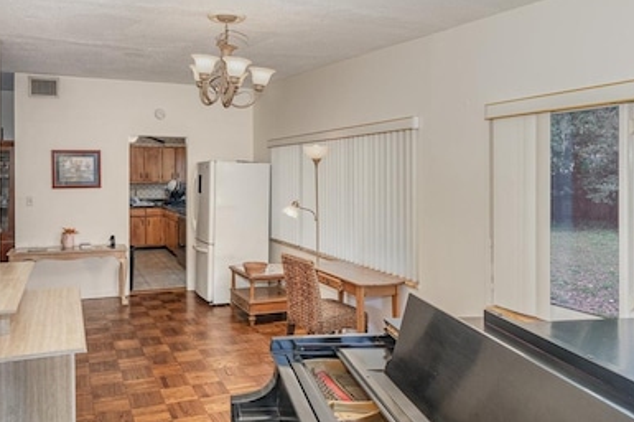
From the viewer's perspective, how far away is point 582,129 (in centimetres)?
292

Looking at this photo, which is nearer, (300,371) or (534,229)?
(300,371)

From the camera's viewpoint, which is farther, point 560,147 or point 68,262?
point 68,262

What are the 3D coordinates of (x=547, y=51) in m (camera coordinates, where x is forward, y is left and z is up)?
(2.94, -1.23, 0.87)

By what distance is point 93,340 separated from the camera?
4.10 meters

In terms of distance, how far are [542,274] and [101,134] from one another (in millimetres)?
4477

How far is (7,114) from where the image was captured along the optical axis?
19.8 ft

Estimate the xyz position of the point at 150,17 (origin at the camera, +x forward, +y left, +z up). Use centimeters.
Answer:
(298, 106, 123)

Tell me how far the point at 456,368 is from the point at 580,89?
1973 mm

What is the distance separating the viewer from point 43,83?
16.0 feet

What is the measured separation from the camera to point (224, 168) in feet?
17.4

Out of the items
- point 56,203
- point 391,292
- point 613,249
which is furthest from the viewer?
point 56,203

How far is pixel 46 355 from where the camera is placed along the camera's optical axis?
75.9 inches

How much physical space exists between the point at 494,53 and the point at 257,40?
5.31 feet

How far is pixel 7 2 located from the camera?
8.46ft

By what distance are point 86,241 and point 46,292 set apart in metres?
2.62

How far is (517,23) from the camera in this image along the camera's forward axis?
3.08 m

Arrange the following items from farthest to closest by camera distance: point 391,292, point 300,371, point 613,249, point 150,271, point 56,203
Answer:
point 150,271, point 56,203, point 391,292, point 613,249, point 300,371

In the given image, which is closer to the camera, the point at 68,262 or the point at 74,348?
the point at 74,348

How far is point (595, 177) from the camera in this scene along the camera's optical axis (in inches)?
113

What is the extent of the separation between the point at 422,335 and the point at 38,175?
4857 millimetres

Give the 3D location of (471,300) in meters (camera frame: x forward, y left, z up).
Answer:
(3.45, -0.97, -0.58)

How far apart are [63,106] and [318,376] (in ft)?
15.2
